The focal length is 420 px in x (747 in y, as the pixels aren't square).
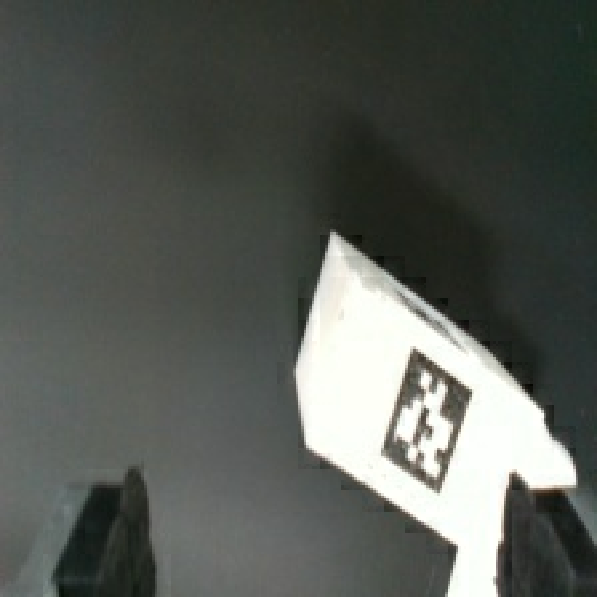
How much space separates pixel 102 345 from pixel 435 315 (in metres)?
0.105

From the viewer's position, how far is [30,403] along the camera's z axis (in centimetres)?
13.2

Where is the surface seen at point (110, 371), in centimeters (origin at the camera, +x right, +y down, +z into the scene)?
(-6.1, 1.4, 13.4)

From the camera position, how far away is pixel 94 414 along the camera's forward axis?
0.135 meters

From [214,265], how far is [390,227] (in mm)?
57

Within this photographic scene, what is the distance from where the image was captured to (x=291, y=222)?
0.134 metres

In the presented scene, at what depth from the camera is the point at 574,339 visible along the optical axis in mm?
153

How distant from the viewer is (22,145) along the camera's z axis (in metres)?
0.121

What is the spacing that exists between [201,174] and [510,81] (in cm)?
10.0

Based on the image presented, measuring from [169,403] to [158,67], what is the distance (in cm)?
5.9

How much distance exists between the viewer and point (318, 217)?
0.441 ft

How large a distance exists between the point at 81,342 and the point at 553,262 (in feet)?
0.516

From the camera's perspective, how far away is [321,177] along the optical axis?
0.133m

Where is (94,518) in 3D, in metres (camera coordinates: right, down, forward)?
(-0.036, 0.022, 0.073)

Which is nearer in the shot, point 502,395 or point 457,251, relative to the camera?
point 502,395

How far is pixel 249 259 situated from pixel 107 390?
0.051 m

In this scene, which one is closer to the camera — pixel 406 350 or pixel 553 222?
pixel 406 350

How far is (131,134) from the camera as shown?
0.407 feet

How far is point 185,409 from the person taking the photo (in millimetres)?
138

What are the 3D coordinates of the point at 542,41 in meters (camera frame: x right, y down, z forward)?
(0.077, -0.046, 0.135)
